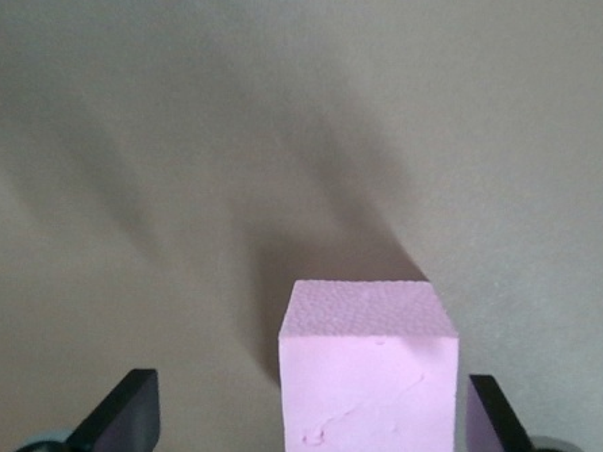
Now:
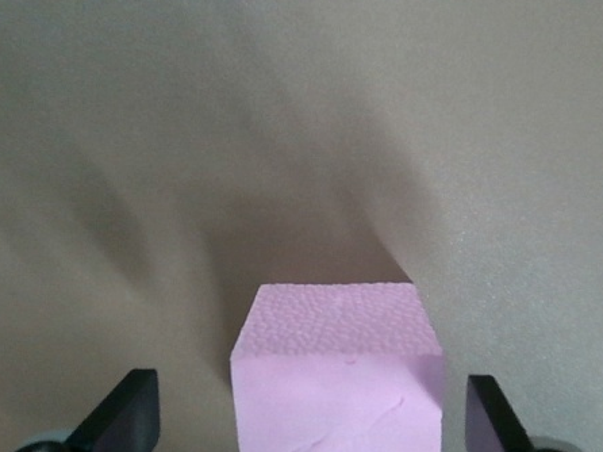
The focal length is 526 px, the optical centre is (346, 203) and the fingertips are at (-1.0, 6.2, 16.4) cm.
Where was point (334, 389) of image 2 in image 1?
[365, 366]
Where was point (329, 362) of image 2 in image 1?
[361, 342]
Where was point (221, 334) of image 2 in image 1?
[260, 324]
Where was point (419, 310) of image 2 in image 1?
[436, 303]
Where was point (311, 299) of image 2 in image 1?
[341, 293]
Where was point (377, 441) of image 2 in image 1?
[400, 412]
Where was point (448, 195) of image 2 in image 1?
[460, 204]
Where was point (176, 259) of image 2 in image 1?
[221, 255]
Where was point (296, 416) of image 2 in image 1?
[332, 388]
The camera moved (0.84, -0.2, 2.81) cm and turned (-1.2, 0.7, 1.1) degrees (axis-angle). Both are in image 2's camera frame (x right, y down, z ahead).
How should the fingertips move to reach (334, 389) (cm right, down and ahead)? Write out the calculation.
Same point in image 1: (365, 366)
Lens distortion: small
With the camera's turn undone = (365, 366) rotated by (1.2, -0.7, -1.1) degrees = (361, 354)
Parallax in y = 354 - 389 = -35 px
Pixels from centre = 354 - 203 = 151 px
Depth = (focal length * move down - pixels from centre * move ahead) / parallax = (526 * (-0.2) - 151 * 2.81) / (-35) = (-105.2 - 424.31) / (-35) = -529.51 / (-35) = 15.1 cm
Right of the camera = (x - centre x) * depth / focal length = (334 - 346) * 15.1 / 526 = -0.3 cm
Down from the camera = (y - centre y) * depth / focal length = (389 - 203) * 15.1 / 526 = 5.3 cm
Offset = (right, down, depth) - fingertips = (-0.3, 5.3, 15.1) - (-1.0, 6.2, 16.4) = (0.7, -0.9, -1.3) cm
Between the fingers? yes
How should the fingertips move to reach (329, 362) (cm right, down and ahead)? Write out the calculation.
Same point in image 1: (361, 342)
Lens distortion: small
With the camera's turn undone = (361, 342) rotated by (1.2, -0.7, -1.1) degrees = (357, 330)
Parallax in y = 330 - 362 = -32 px
Pixels from centre = 330 - 203 = 127 px
Depth = (focal length * move down - pixels from centre * move ahead) / parallax = (526 * (-0.2) - 127 * 2.81) / (-32) = (-105.2 - 356.87) / (-32) = -462.07 / (-32) = 14.4 cm
Right of the camera = (x - centre x) * depth / focal length = (329 - 346) * 14.4 / 526 = -0.5 cm
Down from the camera = (y - centre y) * depth / focal length = (362 - 203) * 14.4 / 526 = 4.4 cm
Offset = (right, down, depth) - fingertips = (-0.5, 4.4, 14.4) - (-1.0, 6.2, 16.4) = (0.5, -1.8, -2.0) cm
Between the fingers? no
